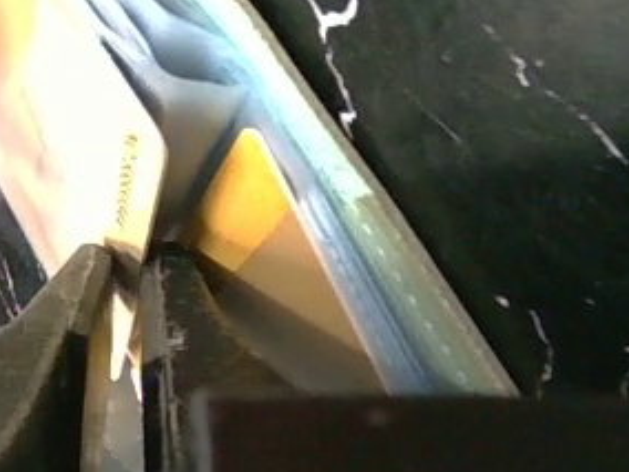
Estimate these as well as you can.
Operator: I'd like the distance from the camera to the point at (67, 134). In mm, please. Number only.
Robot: 145
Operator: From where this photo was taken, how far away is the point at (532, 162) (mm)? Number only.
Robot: 87
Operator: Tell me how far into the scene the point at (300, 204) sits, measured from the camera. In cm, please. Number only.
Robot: 11.0
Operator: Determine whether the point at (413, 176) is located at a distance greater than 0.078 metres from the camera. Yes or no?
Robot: yes
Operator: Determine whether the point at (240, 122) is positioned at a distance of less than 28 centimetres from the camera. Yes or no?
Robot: yes
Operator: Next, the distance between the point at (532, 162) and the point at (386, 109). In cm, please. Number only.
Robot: 1.8
